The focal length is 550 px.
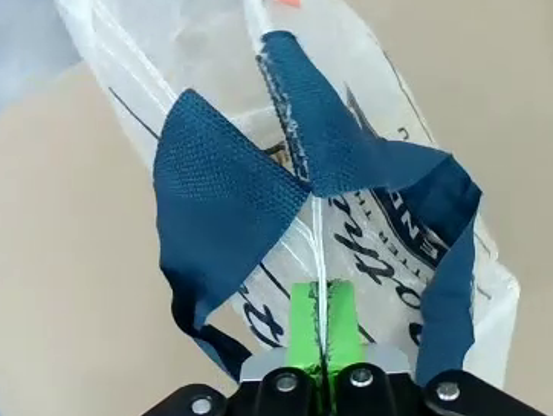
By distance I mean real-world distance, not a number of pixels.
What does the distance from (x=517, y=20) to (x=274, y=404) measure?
1.622ft

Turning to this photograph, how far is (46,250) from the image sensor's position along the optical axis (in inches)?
22.02

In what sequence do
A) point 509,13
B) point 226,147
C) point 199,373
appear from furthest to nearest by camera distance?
point 199,373 → point 509,13 → point 226,147

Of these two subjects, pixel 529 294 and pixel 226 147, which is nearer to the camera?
pixel 226 147

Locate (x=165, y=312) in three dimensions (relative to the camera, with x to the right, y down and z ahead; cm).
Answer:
(-11.3, 10.6, 54.6)

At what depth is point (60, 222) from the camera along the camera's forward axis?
0.555 meters

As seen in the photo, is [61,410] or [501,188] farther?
[61,410]

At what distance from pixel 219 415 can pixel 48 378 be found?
54.8 cm

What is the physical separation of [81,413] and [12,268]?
17.6 centimetres

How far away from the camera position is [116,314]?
0.553 meters

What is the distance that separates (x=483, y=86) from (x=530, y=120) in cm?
5.7

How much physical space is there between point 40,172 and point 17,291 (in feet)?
0.445

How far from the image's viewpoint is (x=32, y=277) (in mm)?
564

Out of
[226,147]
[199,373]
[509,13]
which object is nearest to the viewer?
[226,147]

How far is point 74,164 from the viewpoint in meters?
0.549

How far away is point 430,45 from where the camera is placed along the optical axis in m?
0.494

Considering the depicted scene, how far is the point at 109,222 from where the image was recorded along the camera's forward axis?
548mm

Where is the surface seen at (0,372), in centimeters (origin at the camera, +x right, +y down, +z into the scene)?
(-32.8, 19.5, 57.9)

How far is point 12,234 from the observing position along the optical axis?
22.19 inches

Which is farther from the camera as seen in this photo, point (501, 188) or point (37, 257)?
point (37, 257)

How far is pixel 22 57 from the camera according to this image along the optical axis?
1.493m

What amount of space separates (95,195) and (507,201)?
16.11 inches

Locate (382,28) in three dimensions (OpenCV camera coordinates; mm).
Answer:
(99, -170, 498)
